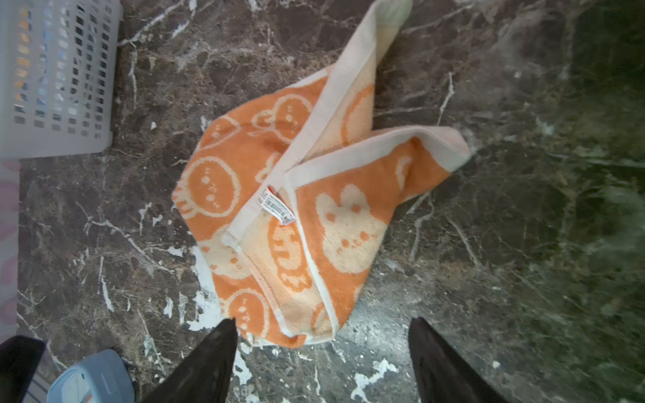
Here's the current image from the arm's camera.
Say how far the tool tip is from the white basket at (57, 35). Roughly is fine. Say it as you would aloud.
Thirty-eight centimetres
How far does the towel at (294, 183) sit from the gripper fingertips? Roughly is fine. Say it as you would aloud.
Nine centimetres
